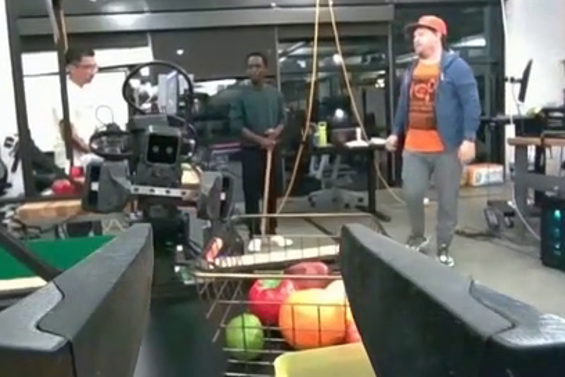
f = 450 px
How far to the left or right of where the gripper is pointing is the yellow tray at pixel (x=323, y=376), in cm? Tell me briefly.
Looks like 8.5 centimetres to the right.

I want to point straight at the yellow tray. In my camera view, up or down? Tell me briefly.
The answer is down.

how far do the fingers have to go forward to get to the yellow tray
Use cm. Tell me briefly.
21.7 centimetres along the approach axis.

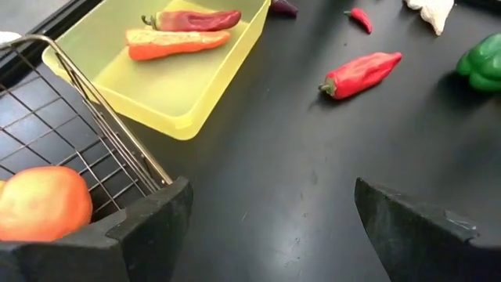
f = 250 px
How far to the left or right of where the gripper is pointing is the chili at pixel (x=357, y=14), in cm? Tell me briefly.
Looks like 16.8 centimetres to the right.

I want to point straight at the dark red pepper at pixel (x=362, y=73). In my camera view, up or down? Tell me briefly.
The answer is up.

how far do the fingers have to go forward to get to the carrot at pixel (x=152, y=44)
Use cm. Tell me briefly.
27.1 centimetres along the approach axis.

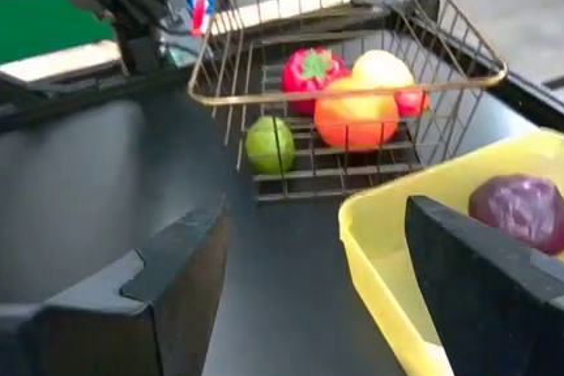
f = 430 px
How far to the left or right of where the gripper is pointing is the beet at pixel (x=517, y=203), in cm? Tell me briefly.
Looks like 14.2 centimetres to the right.

how far do the fingers have to go forward to get to the beet at pixel (x=517, y=203)
Use cm. Tell me briefly.
15.6 centimetres along the approach axis.

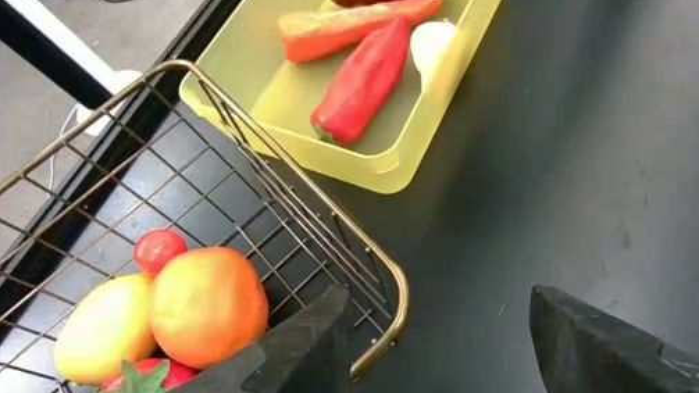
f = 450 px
How far to the left or right of where the gripper is pointing is the orange fruit at pixel (x=209, y=296), in cm? Tell me briefly.
Looks like 12.5 centimetres to the left.

how far do the fingers have to go forward to get to the orange fruit at pixel (x=209, y=296)
Use cm. Tell me briefly.
13.7 centimetres along the approach axis.

